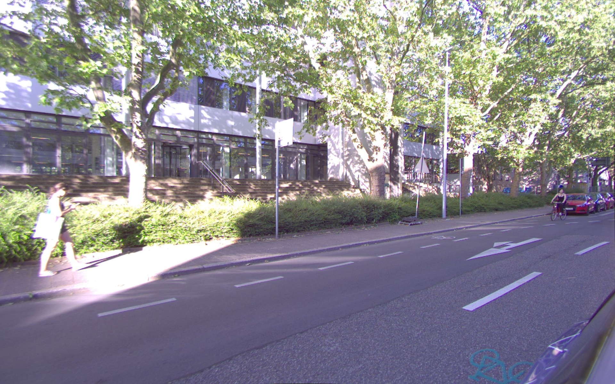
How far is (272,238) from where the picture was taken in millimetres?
9709

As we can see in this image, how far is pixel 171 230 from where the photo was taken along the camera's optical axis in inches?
320

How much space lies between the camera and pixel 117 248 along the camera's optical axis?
7.28 metres

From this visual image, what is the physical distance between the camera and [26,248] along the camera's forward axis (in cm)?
627

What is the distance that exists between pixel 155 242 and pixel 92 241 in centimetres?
133

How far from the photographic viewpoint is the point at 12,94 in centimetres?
1570

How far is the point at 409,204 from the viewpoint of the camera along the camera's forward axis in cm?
1529

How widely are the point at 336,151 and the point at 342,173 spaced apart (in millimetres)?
2237

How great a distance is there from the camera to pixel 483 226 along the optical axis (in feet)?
46.1

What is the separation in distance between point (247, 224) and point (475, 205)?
15.4m

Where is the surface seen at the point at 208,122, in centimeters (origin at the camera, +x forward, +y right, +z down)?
(2199, -654, -440)

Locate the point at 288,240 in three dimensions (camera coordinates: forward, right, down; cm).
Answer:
(938, -43, 148)

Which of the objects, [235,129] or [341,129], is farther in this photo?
[341,129]

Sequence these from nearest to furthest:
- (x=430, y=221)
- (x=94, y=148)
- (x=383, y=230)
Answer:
(x=383, y=230)
(x=430, y=221)
(x=94, y=148)

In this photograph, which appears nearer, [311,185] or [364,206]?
[364,206]

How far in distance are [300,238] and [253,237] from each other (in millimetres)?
1430

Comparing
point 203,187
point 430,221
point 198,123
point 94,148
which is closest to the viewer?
point 430,221

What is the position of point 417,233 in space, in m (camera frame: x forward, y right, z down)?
(11.50, 4.14, 1.58)

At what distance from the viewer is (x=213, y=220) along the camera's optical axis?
29.0ft

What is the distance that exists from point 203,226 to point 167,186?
7.94 metres

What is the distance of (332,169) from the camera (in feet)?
86.8

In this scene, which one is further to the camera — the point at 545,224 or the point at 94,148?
the point at 94,148

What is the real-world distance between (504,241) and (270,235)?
23.1 feet
